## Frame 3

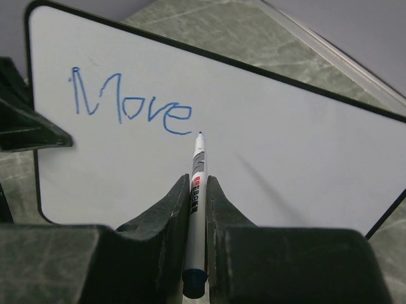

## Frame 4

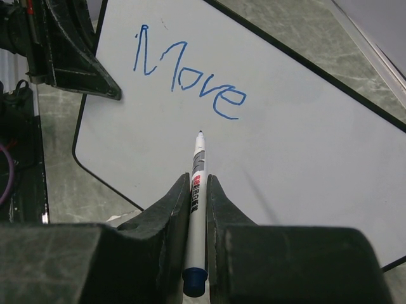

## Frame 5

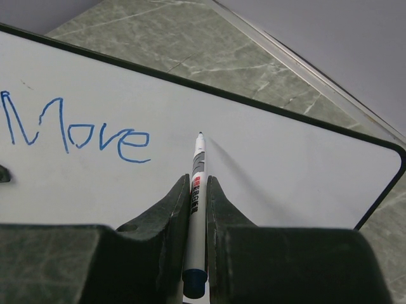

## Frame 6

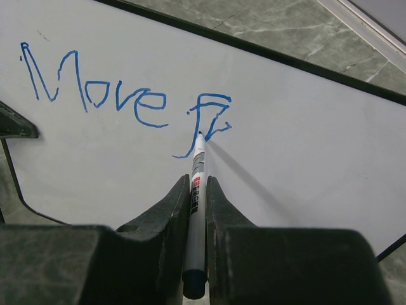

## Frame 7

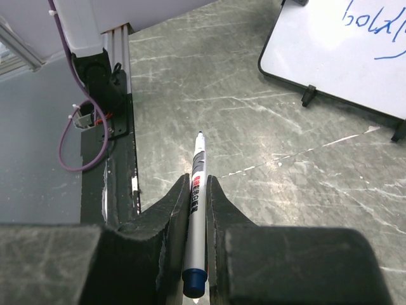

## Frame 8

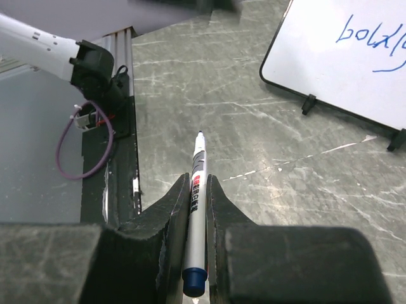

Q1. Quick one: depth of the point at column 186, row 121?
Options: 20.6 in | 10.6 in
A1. 20.6 in

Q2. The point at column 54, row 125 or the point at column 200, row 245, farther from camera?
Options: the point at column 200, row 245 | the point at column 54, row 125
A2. the point at column 54, row 125

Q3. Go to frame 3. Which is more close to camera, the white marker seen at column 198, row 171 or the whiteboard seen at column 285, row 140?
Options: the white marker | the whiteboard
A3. the white marker

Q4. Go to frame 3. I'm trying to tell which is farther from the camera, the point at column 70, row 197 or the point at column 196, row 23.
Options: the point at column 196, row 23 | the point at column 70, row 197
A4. the point at column 196, row 23

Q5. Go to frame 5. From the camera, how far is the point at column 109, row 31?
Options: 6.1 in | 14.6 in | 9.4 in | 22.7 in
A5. 22.7 in

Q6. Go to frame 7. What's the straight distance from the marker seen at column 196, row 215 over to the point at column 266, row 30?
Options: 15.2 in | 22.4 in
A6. 22.4 in

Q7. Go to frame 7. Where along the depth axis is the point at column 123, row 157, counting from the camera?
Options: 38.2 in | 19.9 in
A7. 19.9 in

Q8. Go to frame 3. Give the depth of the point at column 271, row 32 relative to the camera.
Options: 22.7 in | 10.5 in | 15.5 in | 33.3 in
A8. 22.7 in

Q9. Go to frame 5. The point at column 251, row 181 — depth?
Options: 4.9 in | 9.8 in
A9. 9.8 in

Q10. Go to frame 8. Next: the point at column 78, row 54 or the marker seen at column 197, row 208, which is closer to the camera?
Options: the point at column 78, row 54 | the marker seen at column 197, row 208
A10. the marker seen at column 197, row 208

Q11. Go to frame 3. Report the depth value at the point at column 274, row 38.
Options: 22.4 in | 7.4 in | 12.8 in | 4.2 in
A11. 22.4 in

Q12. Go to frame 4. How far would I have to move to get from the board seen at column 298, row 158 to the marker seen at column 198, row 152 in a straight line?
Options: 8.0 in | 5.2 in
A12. 5.2 in

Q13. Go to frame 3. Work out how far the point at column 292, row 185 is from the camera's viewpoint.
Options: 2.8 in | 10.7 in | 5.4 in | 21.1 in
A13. 10.7 in

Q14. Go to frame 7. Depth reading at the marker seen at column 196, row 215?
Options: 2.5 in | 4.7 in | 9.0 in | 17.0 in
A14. 4.7 in

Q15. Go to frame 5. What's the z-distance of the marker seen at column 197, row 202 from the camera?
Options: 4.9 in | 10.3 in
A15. 4.9 in

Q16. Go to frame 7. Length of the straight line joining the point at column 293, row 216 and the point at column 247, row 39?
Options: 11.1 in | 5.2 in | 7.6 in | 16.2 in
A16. 16.2 in

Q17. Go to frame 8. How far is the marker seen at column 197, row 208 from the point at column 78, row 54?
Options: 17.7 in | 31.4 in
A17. 17.7 in

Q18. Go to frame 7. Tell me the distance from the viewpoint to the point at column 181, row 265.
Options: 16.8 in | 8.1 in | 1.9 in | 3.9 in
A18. 3.9 in

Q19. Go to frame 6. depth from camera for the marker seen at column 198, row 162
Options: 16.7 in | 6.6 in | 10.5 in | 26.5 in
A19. 6.6 in

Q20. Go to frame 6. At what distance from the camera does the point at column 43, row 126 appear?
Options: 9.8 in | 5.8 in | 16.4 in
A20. 9.8 in

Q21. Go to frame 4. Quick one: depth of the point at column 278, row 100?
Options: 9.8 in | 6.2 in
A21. 9.8 in

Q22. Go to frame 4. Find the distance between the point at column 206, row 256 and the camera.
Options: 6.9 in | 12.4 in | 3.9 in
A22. 3.9 in

